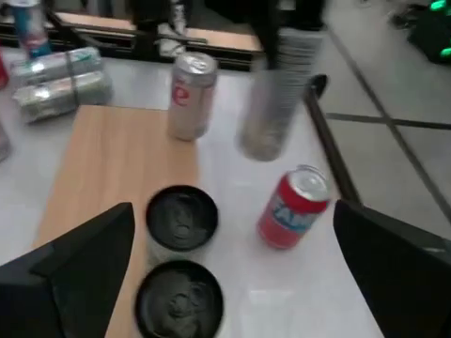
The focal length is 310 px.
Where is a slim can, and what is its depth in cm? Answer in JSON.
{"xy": [196, 66], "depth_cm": 40.9}
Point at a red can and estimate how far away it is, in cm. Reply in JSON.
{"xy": [298, 202], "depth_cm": 35.3}
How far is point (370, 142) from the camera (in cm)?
197.8
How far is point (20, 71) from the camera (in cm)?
54.0
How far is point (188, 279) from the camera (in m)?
0.19
